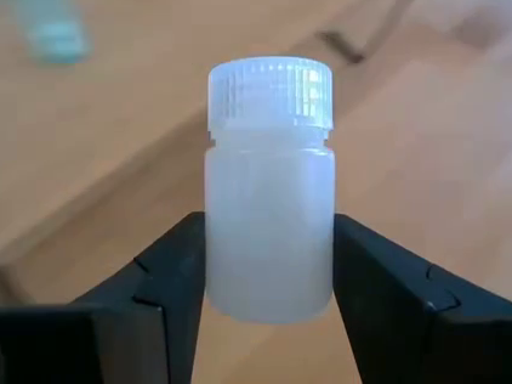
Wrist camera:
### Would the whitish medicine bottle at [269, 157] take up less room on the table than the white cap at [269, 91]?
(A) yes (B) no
B

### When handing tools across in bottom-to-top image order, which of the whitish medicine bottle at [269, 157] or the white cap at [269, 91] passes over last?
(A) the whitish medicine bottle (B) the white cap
B

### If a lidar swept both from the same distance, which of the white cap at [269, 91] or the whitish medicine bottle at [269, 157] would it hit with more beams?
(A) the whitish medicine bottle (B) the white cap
A

